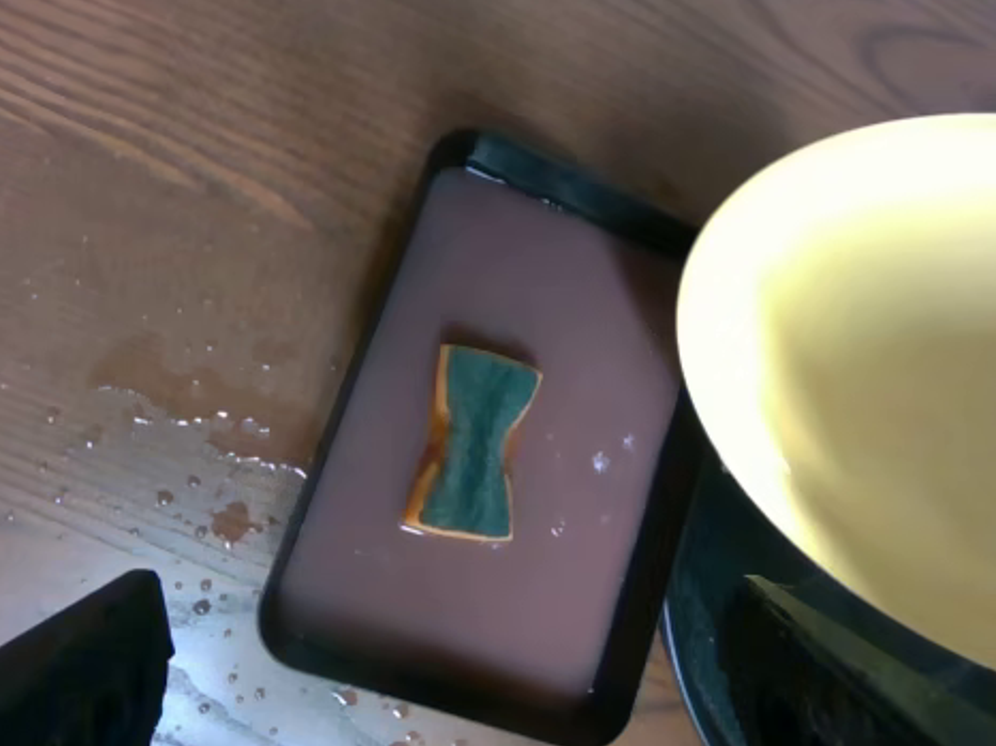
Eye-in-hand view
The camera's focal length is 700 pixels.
Input: Tell me the gap between the fingertips and the rectangular dark-brown tray near (379, 556).
Output: Something like 26.8 cm.
